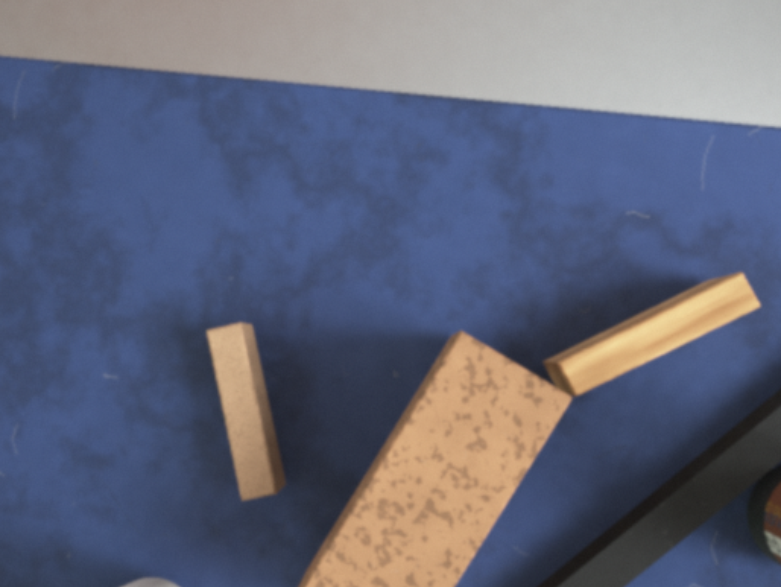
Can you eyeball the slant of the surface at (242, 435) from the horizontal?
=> 0°
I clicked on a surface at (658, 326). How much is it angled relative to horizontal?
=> 1°
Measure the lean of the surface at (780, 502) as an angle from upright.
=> 0°
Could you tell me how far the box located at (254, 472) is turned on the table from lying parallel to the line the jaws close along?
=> 76°
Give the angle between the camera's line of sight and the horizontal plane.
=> 85°
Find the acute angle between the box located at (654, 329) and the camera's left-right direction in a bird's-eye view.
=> 27°
